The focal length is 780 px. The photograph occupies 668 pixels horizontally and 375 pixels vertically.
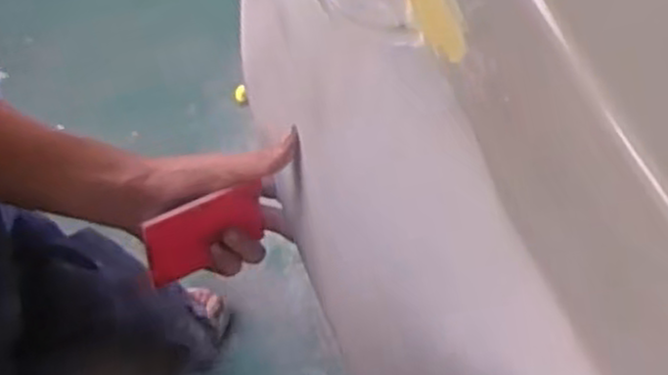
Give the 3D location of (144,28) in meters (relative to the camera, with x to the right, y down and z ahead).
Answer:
(-0.397, -0.331, 1.653)

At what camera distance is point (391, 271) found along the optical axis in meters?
0.53

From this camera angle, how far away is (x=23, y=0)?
1688 mm

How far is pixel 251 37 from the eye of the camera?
0.62 meters

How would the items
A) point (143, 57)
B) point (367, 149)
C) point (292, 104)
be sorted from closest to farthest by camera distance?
1. point (367, 149)
2. point (292, 104)
3. point (143, 57)

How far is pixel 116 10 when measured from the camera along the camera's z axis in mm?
1667

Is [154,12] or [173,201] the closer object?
[173,201]

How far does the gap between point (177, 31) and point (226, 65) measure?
0.13 metres

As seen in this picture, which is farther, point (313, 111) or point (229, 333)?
point (229, 333)

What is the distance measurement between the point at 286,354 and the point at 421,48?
3.527ft

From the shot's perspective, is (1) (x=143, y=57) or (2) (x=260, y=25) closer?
(2) (x=260, y=25)

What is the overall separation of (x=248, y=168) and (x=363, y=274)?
0.11 m

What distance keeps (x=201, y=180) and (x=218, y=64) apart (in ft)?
3.55

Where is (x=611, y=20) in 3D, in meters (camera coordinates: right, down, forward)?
(0.211, -0.127, 0.590)

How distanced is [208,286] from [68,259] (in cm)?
88.2

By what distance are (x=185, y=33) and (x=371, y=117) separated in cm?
119.5

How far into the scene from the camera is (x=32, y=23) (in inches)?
65.84

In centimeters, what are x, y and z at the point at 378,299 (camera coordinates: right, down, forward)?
(3.1, 7.7, 54.3)

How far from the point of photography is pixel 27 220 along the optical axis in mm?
589

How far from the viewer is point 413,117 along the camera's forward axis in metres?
0.49

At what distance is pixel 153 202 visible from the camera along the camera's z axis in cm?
56.2

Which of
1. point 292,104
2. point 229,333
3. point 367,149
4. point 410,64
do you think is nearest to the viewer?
point 410,64

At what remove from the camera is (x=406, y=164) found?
19.88 inches
